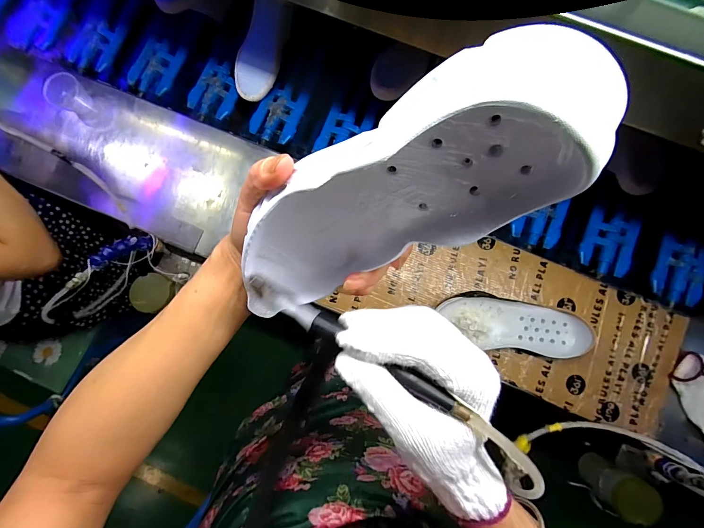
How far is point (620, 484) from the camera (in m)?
0.601
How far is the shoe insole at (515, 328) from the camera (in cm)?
57.1
